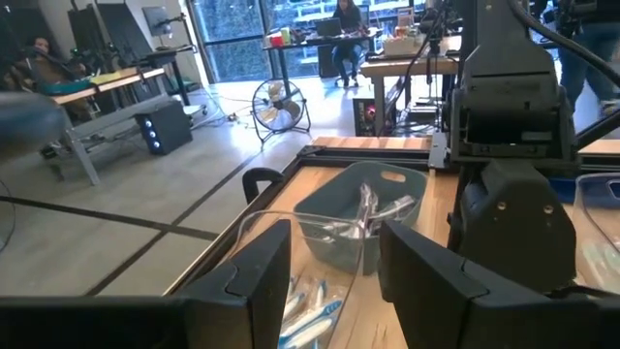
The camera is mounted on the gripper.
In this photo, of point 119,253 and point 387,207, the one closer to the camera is point 387,207.
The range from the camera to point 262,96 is 12.1 feet.
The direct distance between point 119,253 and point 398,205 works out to 6.9 feet.
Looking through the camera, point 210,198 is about 8.3 feet away.
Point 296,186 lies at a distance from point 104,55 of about 12.1 feet.
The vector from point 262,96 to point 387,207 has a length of 11.1 feet.
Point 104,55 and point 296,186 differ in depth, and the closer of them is point 296,186.
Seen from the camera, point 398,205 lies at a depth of 1.7 feet.
